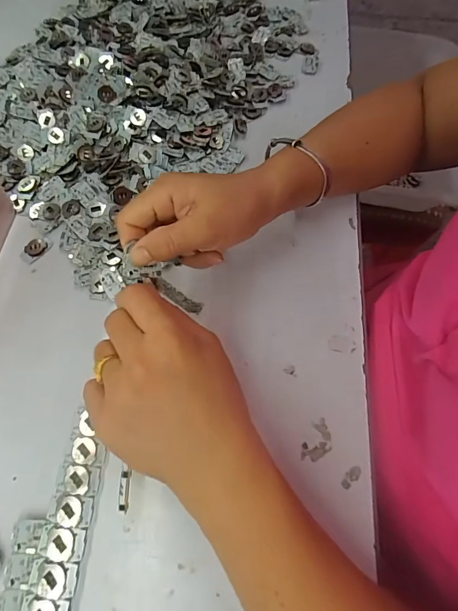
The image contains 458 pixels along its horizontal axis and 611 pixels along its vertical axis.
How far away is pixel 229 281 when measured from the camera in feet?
1.18

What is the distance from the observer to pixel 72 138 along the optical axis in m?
0.37

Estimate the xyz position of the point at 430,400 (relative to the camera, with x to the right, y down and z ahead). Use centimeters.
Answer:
(11.5, 5.0, 25.6)

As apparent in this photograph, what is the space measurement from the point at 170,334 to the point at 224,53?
37.3 cm

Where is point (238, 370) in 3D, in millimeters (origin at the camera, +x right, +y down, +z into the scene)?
(5, 48, 331)

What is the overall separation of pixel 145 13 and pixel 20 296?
1.279 ft

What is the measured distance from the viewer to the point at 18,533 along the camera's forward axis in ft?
0.93

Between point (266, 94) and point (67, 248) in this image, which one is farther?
point (266, 94)

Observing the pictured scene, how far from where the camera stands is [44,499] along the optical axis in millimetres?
291

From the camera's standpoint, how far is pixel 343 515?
0.31 m

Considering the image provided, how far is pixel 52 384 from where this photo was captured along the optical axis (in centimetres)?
31.5

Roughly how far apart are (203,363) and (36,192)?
26.7 centimetres

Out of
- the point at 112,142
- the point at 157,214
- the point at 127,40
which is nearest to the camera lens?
the point at 157,214

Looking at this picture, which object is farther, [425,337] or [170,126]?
[170,126]

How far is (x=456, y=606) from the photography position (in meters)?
0.32

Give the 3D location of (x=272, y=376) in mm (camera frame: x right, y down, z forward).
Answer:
(31, 51, 333)

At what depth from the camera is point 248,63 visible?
41.0cm

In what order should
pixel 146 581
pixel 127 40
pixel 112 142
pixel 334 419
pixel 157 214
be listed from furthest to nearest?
pixel 127 40, pixel 112 142, pixel 334 419, pixel 146 581, pixel 157 214

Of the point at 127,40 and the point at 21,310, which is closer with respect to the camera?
the point at 21,310

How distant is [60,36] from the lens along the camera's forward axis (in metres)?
0.41

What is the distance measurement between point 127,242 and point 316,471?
21.7cm

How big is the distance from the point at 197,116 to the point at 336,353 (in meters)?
0.27

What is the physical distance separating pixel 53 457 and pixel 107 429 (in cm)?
10.0
